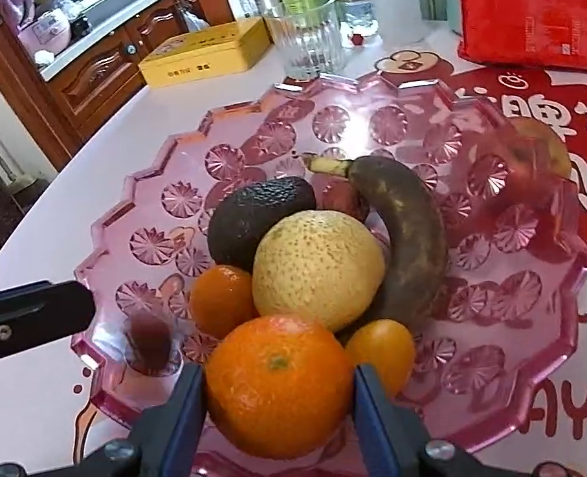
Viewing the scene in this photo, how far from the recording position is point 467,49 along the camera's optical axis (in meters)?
0.385

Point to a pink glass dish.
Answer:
(121, 240)

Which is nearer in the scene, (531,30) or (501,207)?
(501,207)

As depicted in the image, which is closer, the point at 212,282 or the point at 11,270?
the point at 212,282

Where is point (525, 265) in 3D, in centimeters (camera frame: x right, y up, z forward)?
(11.2, -1.1, 16.7)

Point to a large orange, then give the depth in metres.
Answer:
(280, 386), 0.099 metres

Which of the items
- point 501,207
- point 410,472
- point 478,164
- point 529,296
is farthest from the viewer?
point 478,164

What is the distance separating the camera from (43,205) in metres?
0.433

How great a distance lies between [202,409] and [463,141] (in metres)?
0.218

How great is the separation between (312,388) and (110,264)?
0.172m

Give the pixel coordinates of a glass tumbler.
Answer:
(309, 39)

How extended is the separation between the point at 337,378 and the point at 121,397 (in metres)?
0.104

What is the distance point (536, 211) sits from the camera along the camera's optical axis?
6.91 inches

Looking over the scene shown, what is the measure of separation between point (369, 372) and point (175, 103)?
0.486 meters

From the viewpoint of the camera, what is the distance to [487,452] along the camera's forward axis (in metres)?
0.157

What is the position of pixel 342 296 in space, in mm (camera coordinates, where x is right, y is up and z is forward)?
(21, -25, 166)

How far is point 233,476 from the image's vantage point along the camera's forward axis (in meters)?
0.119

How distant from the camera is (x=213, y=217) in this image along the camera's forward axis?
0.771ft

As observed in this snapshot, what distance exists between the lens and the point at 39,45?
1028 mm

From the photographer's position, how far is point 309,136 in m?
0.292
